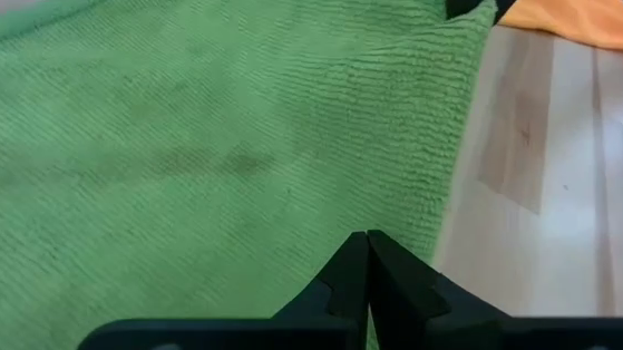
Would the cloth at pixel <216, 147> be more than 22 centimeters from the camera in this shot? no
Which is at a greater distance from the camera, the spot at pixel <519, 220> or the spot at pixel <44, 333>? the spot at pixel <519, 220>
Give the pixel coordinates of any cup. I don't see any cup in this image.
